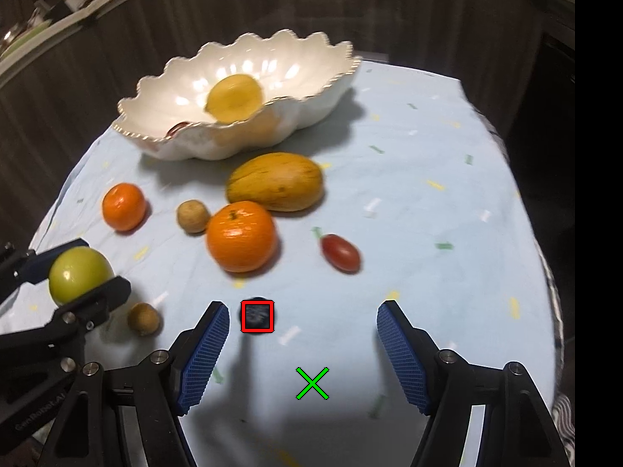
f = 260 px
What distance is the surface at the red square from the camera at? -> About 14.1 centimeters
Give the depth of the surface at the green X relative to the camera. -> About 12.5 centimeters
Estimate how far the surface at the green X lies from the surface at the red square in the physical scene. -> About 5.0 centimeters
